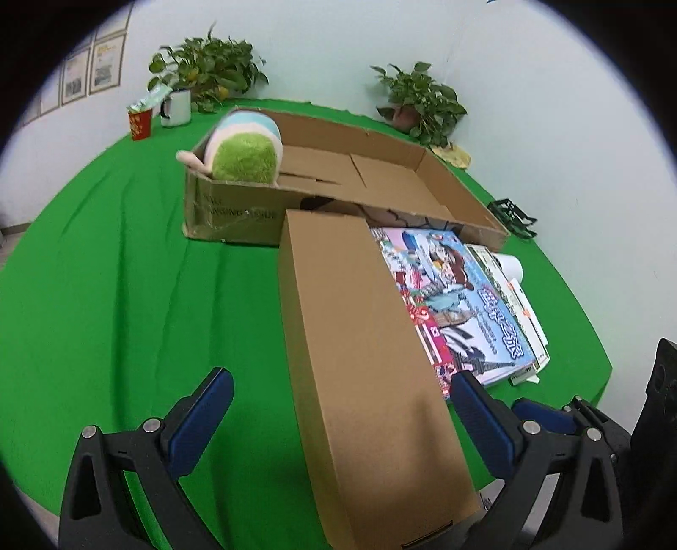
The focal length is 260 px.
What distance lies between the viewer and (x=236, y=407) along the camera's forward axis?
0.520ft

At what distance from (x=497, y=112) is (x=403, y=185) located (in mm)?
718

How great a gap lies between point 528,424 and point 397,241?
22.3 centimetres

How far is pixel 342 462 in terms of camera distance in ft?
0.336

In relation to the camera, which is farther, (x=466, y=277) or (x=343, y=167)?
(x=343, y=167)

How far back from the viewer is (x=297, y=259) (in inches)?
7.43

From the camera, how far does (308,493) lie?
0.433 ft

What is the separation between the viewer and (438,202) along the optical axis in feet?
1.540

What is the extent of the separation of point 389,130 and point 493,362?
46.31 inches

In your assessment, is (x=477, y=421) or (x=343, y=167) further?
(x=343, y=167)

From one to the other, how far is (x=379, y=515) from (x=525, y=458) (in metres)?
0.077

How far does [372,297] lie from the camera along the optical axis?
18.2cm

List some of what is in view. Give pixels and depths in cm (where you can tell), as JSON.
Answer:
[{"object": "black rack", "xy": [512, 213], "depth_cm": 63.6}, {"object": "shallow open carton", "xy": [380, 186], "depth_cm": 44.6}, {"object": "white mug", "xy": [175, 108], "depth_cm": 47.9}, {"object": "red cup", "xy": [139, 122]}, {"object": "long plain cardboard box", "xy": [363, 347], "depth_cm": 15.1}, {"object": "colourful cartoon-printed box", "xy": [447, 296], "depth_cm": 22.4}]

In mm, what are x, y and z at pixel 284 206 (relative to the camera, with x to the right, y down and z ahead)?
(-56, -84, 239)

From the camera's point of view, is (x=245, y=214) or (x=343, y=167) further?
(x=343, y=167)

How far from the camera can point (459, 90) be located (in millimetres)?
889

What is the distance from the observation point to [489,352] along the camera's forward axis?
19.3 centimetres

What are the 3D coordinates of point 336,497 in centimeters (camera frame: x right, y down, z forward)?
(-0.2, 9.6, 9.5)
